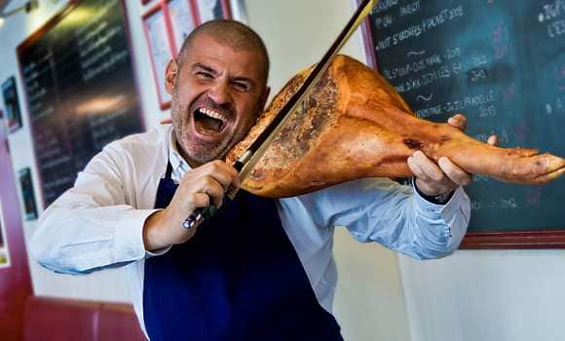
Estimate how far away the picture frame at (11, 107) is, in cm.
397.7
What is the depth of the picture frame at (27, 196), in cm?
390.0
